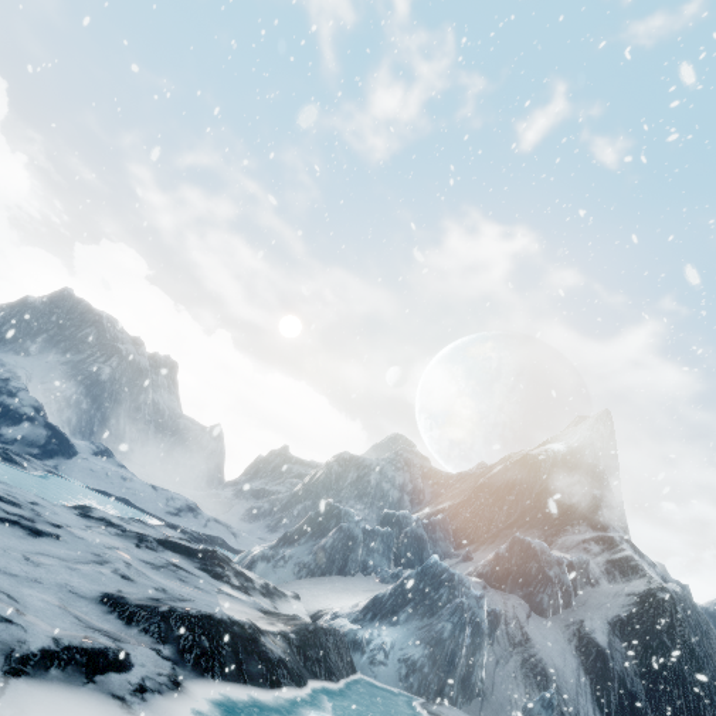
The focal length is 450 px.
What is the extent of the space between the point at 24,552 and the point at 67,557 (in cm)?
191

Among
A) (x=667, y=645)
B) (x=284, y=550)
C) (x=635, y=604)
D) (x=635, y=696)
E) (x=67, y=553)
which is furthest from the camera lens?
(x=284, y=550)

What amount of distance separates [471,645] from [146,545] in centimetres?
1680

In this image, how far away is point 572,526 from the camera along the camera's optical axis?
40.0 metres

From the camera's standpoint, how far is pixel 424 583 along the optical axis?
2517 centimetres

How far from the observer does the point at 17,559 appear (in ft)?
40.5

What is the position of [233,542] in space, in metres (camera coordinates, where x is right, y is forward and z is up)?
(-14.52, 53.53, -22.00)

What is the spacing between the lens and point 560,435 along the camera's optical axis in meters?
59.7

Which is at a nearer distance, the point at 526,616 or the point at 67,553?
the point at 67,553

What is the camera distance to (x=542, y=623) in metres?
26.2

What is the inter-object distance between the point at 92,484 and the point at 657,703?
169ft

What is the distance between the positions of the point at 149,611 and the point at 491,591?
2274 cm

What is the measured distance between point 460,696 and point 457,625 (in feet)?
9.80

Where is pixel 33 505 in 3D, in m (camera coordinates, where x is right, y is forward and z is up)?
(-14.00, 20.19, -6.49)

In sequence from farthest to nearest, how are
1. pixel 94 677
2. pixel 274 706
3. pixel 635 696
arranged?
pixel 635 696
pixel 274 706
pixel 94 677

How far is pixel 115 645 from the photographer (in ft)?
31.3

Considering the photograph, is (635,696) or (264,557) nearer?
(635,696)

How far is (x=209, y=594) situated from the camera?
1882 cm

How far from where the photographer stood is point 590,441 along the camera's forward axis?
54670 mm

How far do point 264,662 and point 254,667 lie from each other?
0.46 meters

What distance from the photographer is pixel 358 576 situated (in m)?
34.3

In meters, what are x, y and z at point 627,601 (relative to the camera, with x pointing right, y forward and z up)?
(17.68, 28.08, -16.03)

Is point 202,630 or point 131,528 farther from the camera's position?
point 131,528
